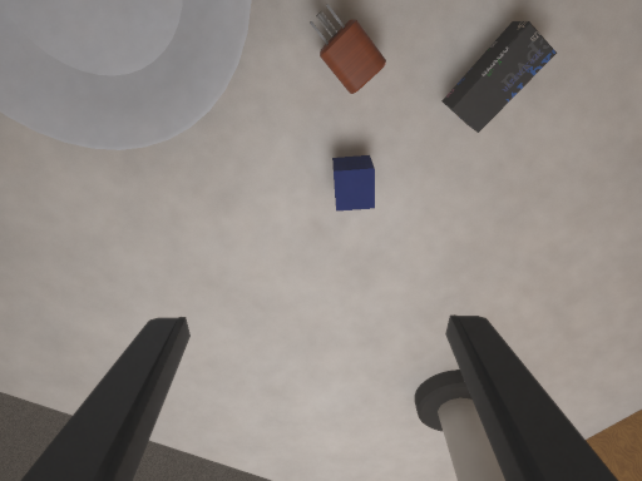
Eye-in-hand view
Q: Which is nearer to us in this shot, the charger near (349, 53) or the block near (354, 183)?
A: the charger
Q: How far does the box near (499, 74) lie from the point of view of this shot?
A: around 23 centimetres
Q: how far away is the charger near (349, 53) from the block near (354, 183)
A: around 8 centimetres
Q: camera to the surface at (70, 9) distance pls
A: around 23 centimetres
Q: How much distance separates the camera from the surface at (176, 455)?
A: around 210 centimetres
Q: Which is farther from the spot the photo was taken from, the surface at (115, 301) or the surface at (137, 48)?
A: the surface at (115, 301)
